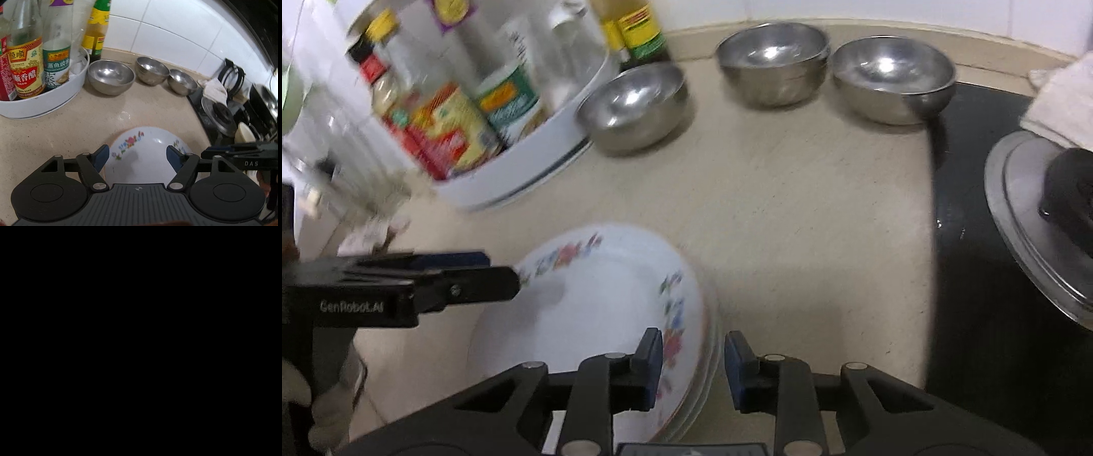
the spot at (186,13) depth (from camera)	33.8cm
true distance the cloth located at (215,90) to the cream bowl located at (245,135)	27.4cm
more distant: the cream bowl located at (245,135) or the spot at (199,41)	the spot at (199,41)
